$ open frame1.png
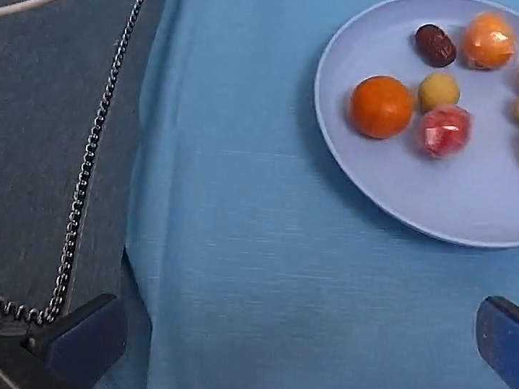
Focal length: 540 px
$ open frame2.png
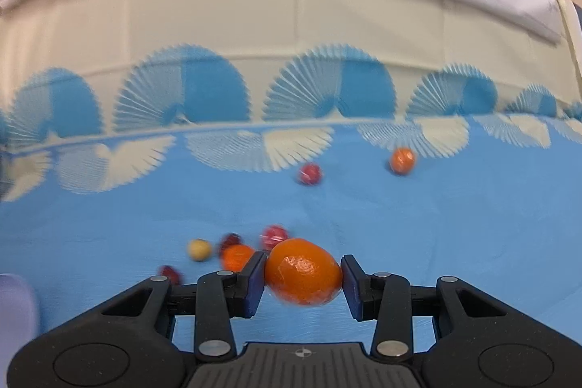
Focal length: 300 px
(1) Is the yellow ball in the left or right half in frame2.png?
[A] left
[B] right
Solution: A
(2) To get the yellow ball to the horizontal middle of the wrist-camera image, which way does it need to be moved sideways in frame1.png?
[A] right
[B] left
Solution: B
